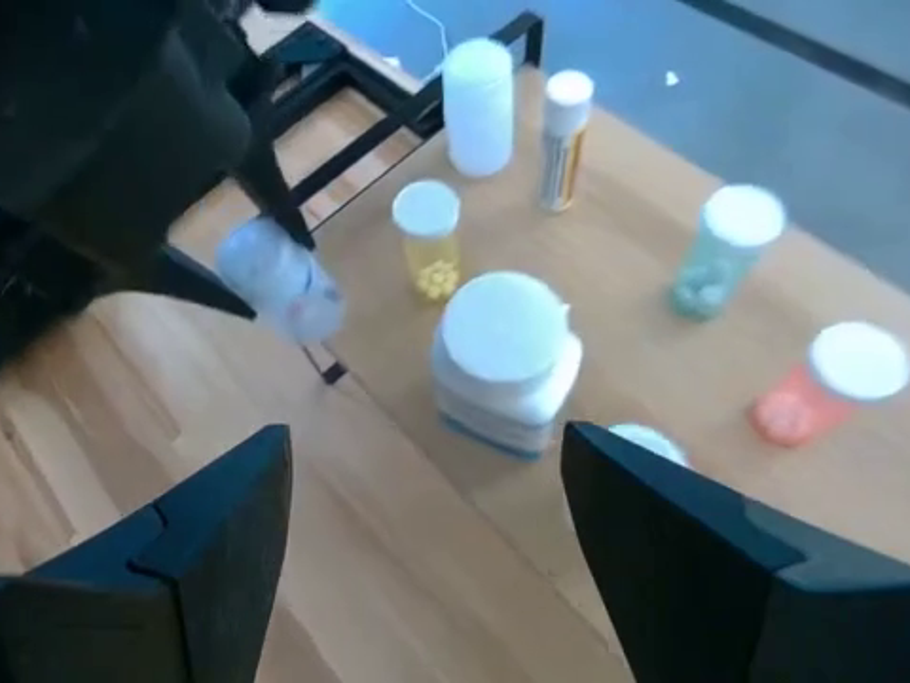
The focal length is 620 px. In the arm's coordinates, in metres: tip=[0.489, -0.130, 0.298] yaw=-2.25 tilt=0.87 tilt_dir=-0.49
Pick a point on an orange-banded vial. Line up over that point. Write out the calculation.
Orange-banded vial: pixel (567, 131)
Going straight down, the gripper lands at: (500, 603)
Error right in the image ≈ 0.050 m
Error up in the image ≈ 0.165 m
Image right, in the arm's axes = (cos(yaw), sin(yaw)) = (cos(-2.25), sin(-2.25)) = (-0.628, -0.778)
Image up, in the arm's axes = (-sin(yaw), cos(yaw)) = (0.778, -0.628)
Move = error right · image right + error up · image up = 0.050 · (-0.628, -0.778) + 0.165 · (0.778, -0.628) = (0.097, -0.143) m
Goal = tip + move = (0.489, -0.130) + (0.097, -0.143) = (0.586, -0.273) m
Distance to move = √(0.097² + (-0.143)²) = 0.173 m
Lined up to begin with (within 0.02 m)? 0.173 ≥ 0.02, so no
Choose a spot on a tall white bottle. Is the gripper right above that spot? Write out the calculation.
Tall white bottle: pixel (476, 105)
Going straight down, the gripper lands at: (500, 603)
Error right in the image ≈ 0.013 m, ignoring height (the point only appears left of the landing spot because of the viewpoint)
Error up in the image ≈ 0.196 m
Image right, in the arm's axes = (cos(yaw), sin(yaw)) = (cos(-2.25), sin(-2.25)) = (-0.628, -0.778)
Image up, in the arm's axes = (-sin(yaw), cos(yaw)) = (0.778, -0.628)
Move = error right · image right + error up · image up = 0.013 · (-0.628, -0.778) + 0.196 · (0.778, -0.628) = (0.144, -0.133) m
Goal = tip + move = (0.489, -0.130) + (0.144, -0.133) = (0.633, -0.263) m
Distance to move = √(0.144² + (-0.133)²) = 0.196 m
Lined up (within 0.02 m)? 0.196 ≥ 0.02, so no
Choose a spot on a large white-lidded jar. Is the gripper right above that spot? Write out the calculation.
Large white-lidded jar: pixel (505, 361)
Going straight down, the gripper lands at: (500, 603)
Error right in the image ≈ 0.014 m
Error up in the image ≈ 0.049 m
Image right, in the arm's axes = (cos(yaw), sin(yaw)) = (cos(-2.25), sin(-2.25)) = (-0.628, -0.778)
Image up, in the arm's axes = (-sin(yaw), cos(yaw)) = (0.778, -0.628)
Move = error right · image right + error up · image up = 0.014 · (-0.628, -0.778) + 0.049 · (0.778, -0.628) = (0.029, -0.042) m
Goal = tip + move = (0.489, -0.130) + (0.029, -0.042) = (0.518, -0.172) m
Distance to move = √(0.029² + (-0.042)²) = 0.051 m
Lined up (within 0.02 m)? 0.051 ≥ 0.02, so no
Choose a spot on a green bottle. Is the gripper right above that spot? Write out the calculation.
Green bottle: pixel (717, 247)
Going straight down, the gripper lands at: (500, 603)
Error right in the image ≈ 0.097 m
Error up in the image ≈ 0.105 m
Image right, in the arm's axes = (cos(yaw), sin(yaw)) = (cos(-2.25), sin(-2.25)) = (-0.628, -0.778)
Image up, in the arm's axes = (-sin(yaw), cos(yaw)) = (0.778, -0.628)
Move = error right · image right + error up · image up = 0.097 · (-0.628, -0.778) + 0.105 · (0.778, -0.628) = (0.021, -0.141) m
Goal = tip + move = (0.489, -0.130) + (0.021, -0.141) = (0.510, -0.271) m
Distance to move = √(0.021² + (-0.141)²) = 0.143 m
Lined up (within 0.02 m)? 0.143 ≥ 0.02, so no
